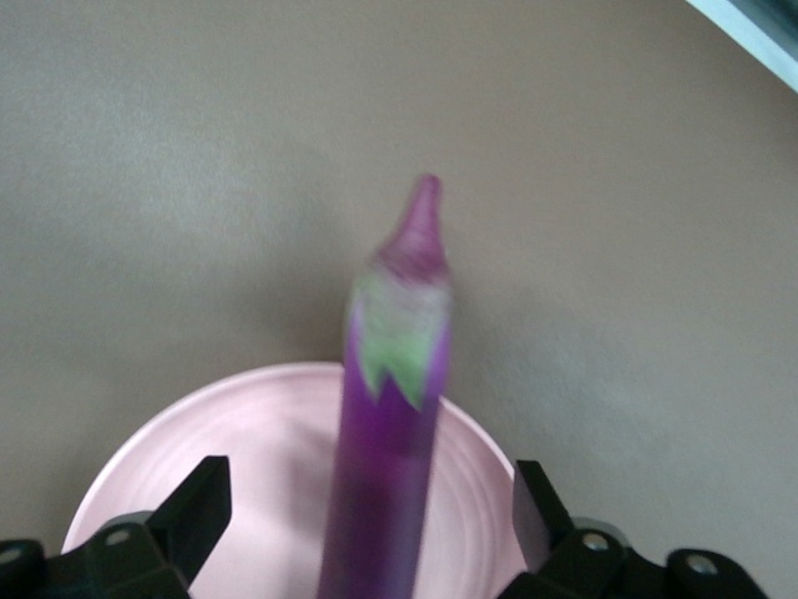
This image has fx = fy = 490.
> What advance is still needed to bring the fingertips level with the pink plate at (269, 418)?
4.3 cm
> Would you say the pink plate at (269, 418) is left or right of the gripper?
left
